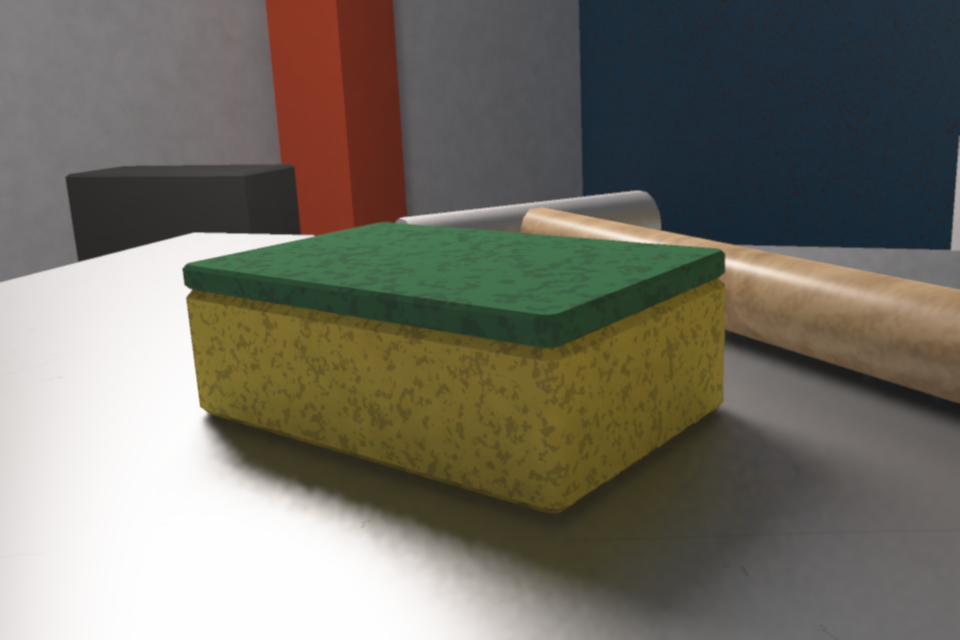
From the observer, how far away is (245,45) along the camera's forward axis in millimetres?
2927

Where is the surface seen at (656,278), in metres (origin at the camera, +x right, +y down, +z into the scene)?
(0.035, -0.008, 0.190)

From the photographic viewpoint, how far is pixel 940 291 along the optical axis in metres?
0.218

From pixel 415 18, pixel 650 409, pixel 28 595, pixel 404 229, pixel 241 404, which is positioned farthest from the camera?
pixel 415 18

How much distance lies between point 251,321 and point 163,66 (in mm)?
2776

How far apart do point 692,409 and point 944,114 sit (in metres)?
3.264

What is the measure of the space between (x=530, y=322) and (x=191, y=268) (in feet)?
0.321

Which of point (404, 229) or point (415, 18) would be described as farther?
point (415, 18)

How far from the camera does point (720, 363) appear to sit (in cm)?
21.8

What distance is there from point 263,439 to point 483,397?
2.63 inches

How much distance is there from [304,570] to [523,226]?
232 millimetres

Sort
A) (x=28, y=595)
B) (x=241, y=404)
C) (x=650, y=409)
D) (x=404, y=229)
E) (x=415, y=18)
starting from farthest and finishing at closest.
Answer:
(x=415, y=18) > (x=404, y=229) > (x=241, y=404) > (x=650, y=409) > (x=28, y=595)

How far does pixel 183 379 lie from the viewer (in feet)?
0.874

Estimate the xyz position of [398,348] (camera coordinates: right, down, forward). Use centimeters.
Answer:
(-1.6, 0.6, 18.7)

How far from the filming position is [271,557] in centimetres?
16.4

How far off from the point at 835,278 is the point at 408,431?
0.392 feet

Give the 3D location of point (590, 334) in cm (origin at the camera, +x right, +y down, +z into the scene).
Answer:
(2.0, 0.3, 17.5)

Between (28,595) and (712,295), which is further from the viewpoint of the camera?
(712,295)

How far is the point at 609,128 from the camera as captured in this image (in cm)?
399.8

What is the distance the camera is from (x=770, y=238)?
3.583 meters

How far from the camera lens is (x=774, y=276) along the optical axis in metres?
0.256

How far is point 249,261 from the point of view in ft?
0.746
